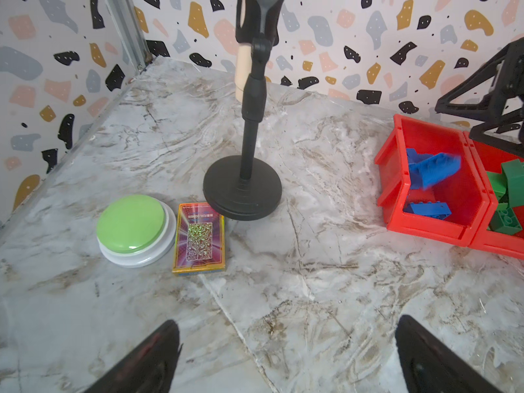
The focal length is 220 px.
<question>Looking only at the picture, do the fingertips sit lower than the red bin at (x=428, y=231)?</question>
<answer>yes</answer>
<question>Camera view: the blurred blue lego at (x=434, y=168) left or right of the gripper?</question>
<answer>right</answer>
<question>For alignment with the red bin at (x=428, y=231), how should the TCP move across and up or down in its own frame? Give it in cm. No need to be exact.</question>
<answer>21 right; 8 down</answer>
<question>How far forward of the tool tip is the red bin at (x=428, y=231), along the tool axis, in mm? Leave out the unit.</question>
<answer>203</answer>
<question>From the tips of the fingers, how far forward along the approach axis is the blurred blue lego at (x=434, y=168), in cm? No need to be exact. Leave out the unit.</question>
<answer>24</answer>
